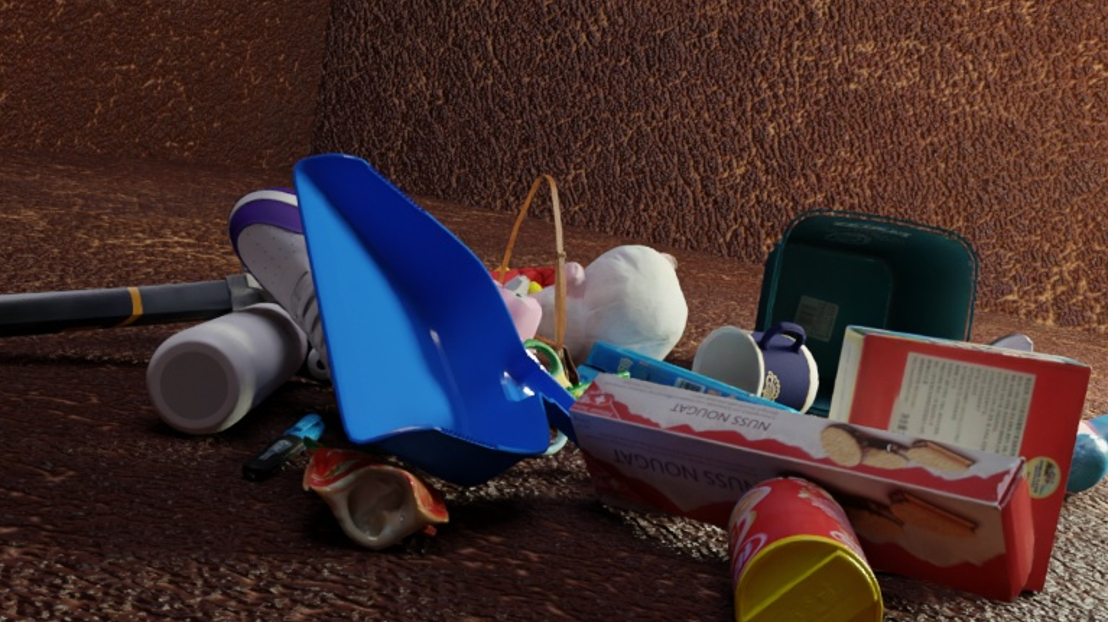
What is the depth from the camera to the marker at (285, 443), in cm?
83.2
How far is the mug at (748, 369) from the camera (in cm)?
116.9
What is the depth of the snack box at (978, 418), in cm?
80.4
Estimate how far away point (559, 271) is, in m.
1.020
